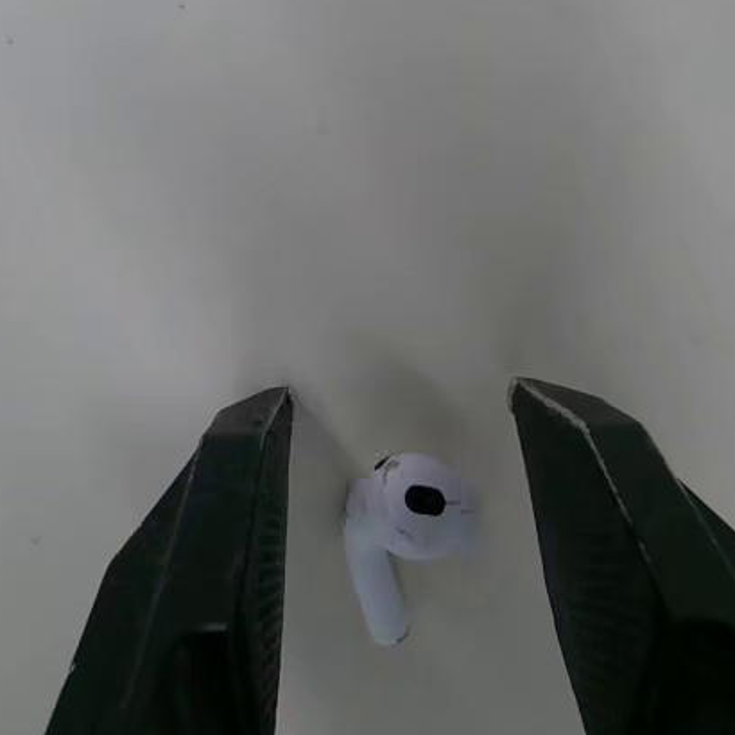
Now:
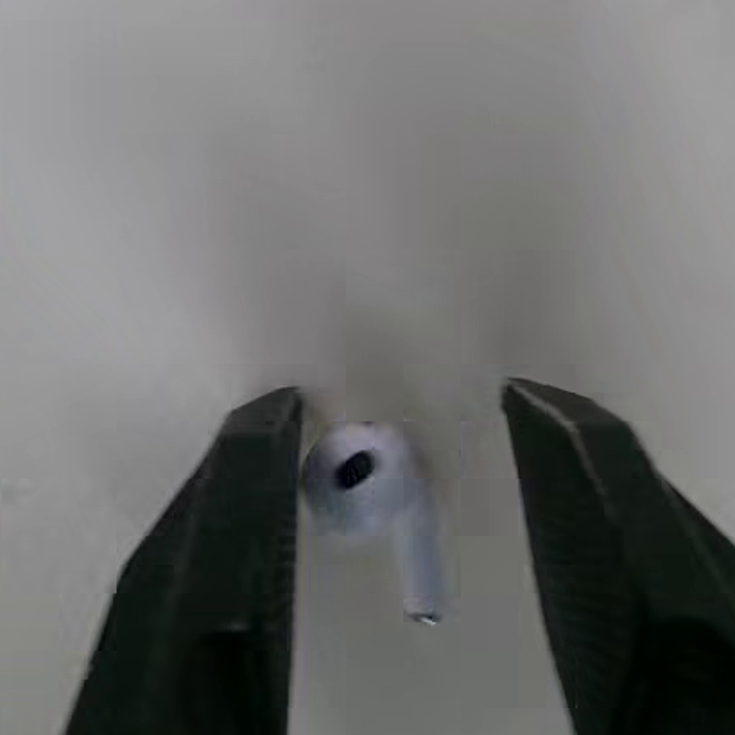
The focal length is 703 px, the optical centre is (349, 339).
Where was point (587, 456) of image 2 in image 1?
on the gripper
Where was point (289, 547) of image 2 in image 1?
on the gripper
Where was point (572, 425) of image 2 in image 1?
on the gripper
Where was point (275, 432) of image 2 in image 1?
on the gripper
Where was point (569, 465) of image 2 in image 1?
on the gripper
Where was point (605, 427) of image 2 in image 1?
on the gripper
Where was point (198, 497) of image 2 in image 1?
on the gripper
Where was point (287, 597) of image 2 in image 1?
on the gripper
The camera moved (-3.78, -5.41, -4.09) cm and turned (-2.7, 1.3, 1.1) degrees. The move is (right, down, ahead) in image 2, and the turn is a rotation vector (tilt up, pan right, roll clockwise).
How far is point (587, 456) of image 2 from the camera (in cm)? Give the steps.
In image 1: it moves with the camera, so can't triangulate
Depth ≈ 7.1 cm
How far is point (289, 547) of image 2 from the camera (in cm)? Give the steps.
In image 1: it moves with the camera, so can't triangulate
Depth ≈ 8.0 cm
